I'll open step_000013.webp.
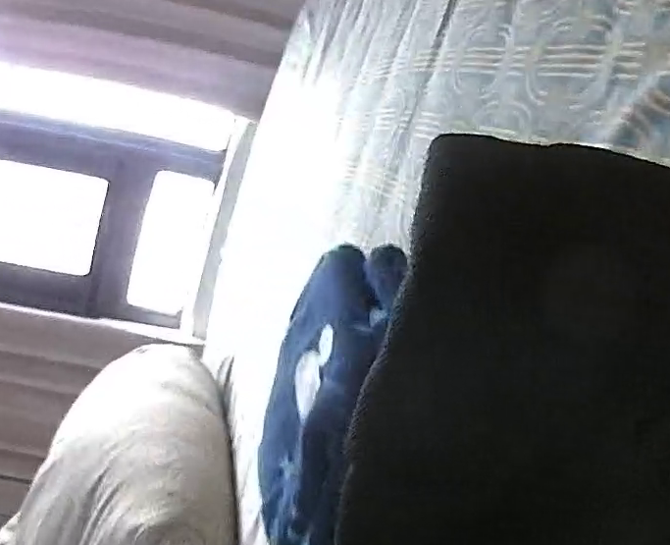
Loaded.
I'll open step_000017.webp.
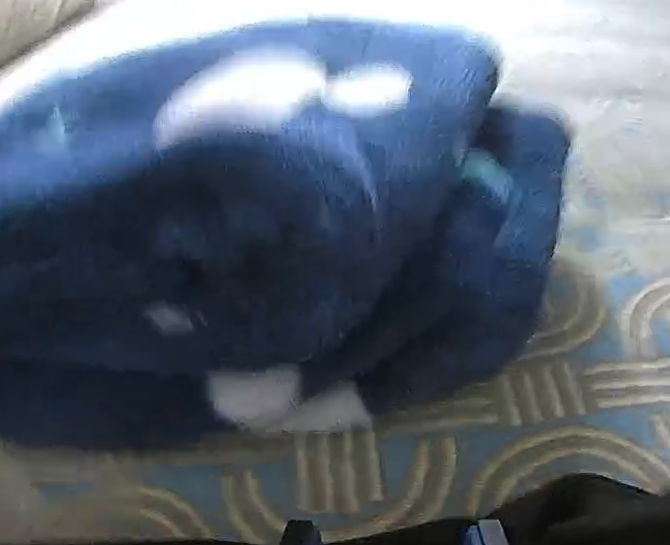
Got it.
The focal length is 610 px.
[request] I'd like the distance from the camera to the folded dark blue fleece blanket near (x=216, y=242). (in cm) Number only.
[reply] 14
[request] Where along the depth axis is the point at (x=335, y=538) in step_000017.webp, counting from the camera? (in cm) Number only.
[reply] 14
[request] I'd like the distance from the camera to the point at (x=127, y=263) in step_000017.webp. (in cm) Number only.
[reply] 14
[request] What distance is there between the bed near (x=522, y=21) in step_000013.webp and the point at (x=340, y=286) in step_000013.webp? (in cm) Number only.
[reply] 26
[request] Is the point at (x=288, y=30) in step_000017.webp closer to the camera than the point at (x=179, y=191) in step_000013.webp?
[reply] Yep
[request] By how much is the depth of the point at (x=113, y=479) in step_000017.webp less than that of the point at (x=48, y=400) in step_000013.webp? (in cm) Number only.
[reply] 207
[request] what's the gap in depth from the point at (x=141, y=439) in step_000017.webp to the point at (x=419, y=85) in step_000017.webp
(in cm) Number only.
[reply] 3
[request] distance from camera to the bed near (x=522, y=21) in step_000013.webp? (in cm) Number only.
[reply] 44
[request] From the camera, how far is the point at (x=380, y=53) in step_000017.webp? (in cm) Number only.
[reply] 22
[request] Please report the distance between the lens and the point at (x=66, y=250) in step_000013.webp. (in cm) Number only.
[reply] 236
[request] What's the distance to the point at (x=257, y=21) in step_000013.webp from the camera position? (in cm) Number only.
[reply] 204
